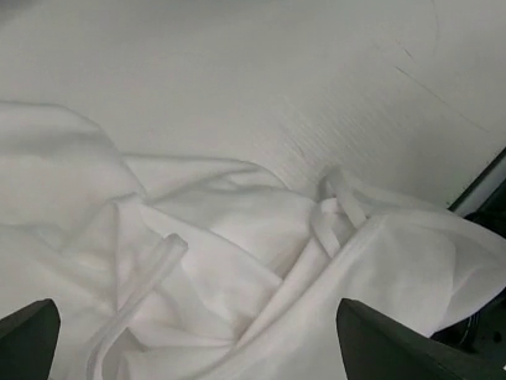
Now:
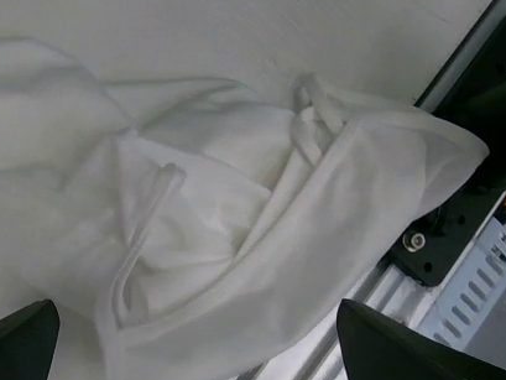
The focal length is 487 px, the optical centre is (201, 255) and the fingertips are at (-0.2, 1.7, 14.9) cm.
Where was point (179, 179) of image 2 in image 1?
[180, 250]
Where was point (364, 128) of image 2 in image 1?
[388, 224]
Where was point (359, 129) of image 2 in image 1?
[383, 225]
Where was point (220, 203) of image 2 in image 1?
[225, 285]
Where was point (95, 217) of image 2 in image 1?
[91, 282]
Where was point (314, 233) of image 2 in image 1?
[325, 329]
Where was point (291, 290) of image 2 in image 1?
out of view
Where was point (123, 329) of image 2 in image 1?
out of view
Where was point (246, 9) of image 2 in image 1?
[279, 101]
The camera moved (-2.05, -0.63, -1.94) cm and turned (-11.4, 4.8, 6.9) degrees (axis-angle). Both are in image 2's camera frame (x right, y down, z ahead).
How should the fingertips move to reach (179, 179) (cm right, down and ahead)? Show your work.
Same point in image 1: (180, 250)
Lens distortion: small
Corrected for the turn = (180, 250) rotated by (11.4, -4.8, -6.9) degrees = (132, 157)
Shift in x = 132 − 179 = -47 px
Pixels from centre = 132 − 201 = -69 px
Depth = (focal length × move right − pixels from centre × move ahead) ÷ shift = (487 × (-2.05) − (-69) × (-1.94)) ÷ (-47) = (-998.35 − 133.86) ÷ (-47) = -1132.21 ÷ (-47) = 24.1 cm
Right of the camera = (x − centre x) × depth ÷ focal length = (179 − 201) × 24.1 ÷ 487 = -1.1 cm
Down from the camera = (y − centre y) × depth ÷ focal length = (179 − 255) × 24.1 ÷ 487 = -3.8 cm
Offset = (right, down, depth) − fingertips = (-1.1, -3.8, 24.1) − (-0.2, 1.7, 14.9) = (-0.9, -5.5, 9.2) cm
Would the fingertips close on that exact spot? no
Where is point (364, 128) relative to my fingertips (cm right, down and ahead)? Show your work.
Same point in image 1: (388, 224)
Lens distortion: small
Corrected for the turn = (388, 224) rotated by (11.4, -4.8, -6.9) degrees = (338, 106)
Shift in x = 338 − 364 = -26 px
Pixels from centre = 338 − 201 = 137 px
Depth = (focal length × move right − pixels from centre × move ahead) ÷ shift = (487 × (-2.05) − 137 × (-1.94)) ÷ (-26) = (-998.35 − (-265.78)) ÷ (-26) = -732.57 ÷ (-26) = 28.2 cm
Right of the camera = (x − centre x) × depth ÷ focal length = (364 − 201) × 28.2 ÷ 487 = 9.4 cm
Down from the camera = (y − centre y) × depth ÷ focal length = (128 − 255) × 28.2 ÷ 487 = -7.4 cm
Offset = (right, down, depth) − fingertips = (9.4, -7.4, 28.2) − (-0.2, 1.7, 14.9) = (9.6, -9.1, 13.3) cm
Would the fingertips close on that exact spot? no
